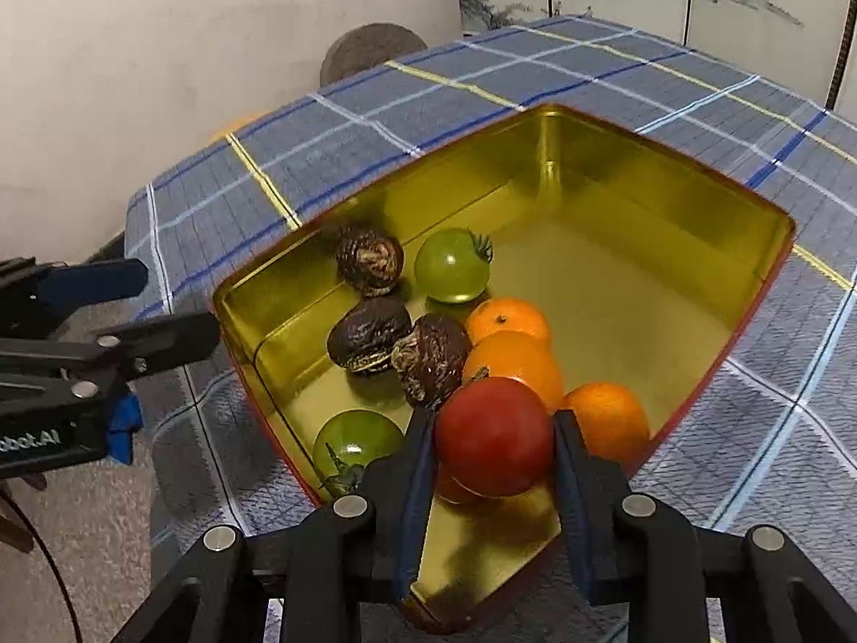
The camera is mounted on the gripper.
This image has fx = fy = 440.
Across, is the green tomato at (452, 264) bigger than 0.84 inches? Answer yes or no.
Yes.

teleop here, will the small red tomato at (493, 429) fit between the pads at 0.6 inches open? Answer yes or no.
No.

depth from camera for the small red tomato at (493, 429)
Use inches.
4.0

